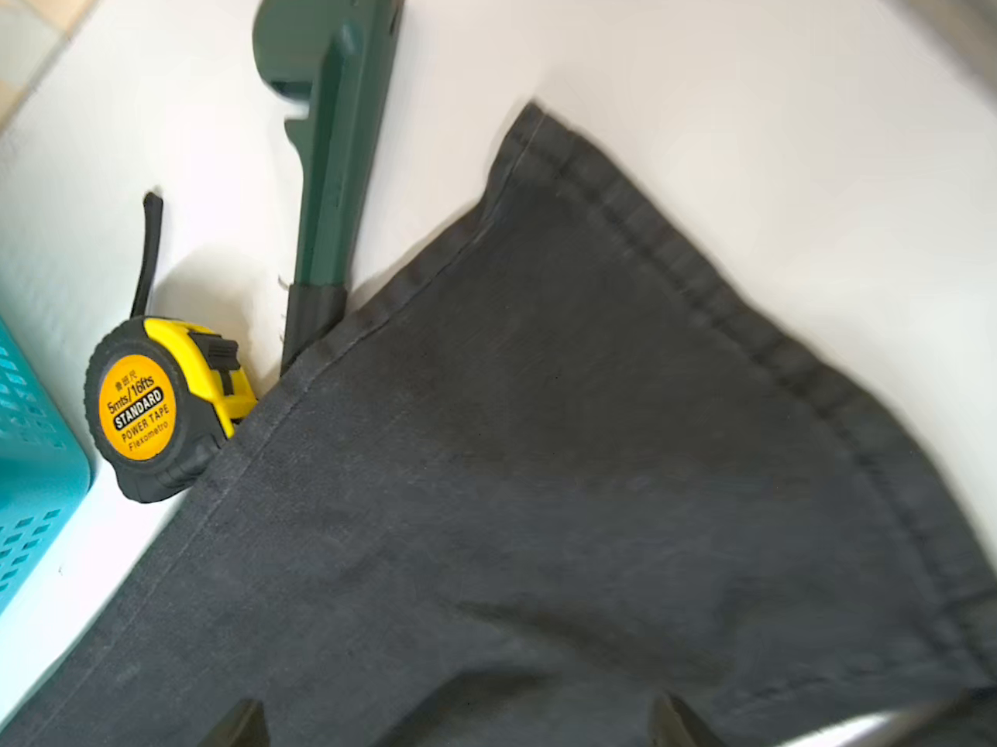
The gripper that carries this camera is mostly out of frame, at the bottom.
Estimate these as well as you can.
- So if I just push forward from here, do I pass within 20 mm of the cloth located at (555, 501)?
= No
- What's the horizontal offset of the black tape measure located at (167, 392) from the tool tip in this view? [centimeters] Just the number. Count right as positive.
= -11.0
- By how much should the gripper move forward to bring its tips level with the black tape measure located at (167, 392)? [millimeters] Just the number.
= 133
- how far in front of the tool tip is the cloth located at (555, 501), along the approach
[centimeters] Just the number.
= 9.7
